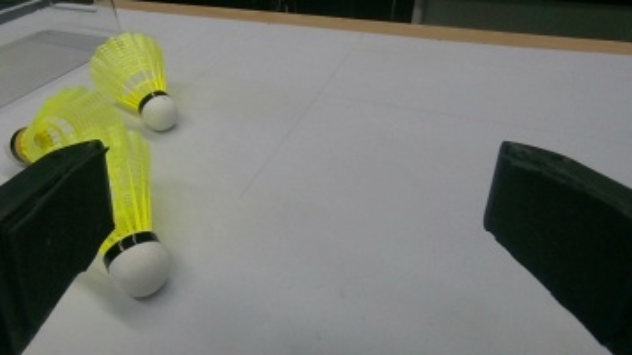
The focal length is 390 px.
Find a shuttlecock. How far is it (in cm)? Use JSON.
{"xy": [133, 249], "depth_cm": 16.9}
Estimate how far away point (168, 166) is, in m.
0.258
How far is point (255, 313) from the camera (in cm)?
17.0
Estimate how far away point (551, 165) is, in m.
0.076
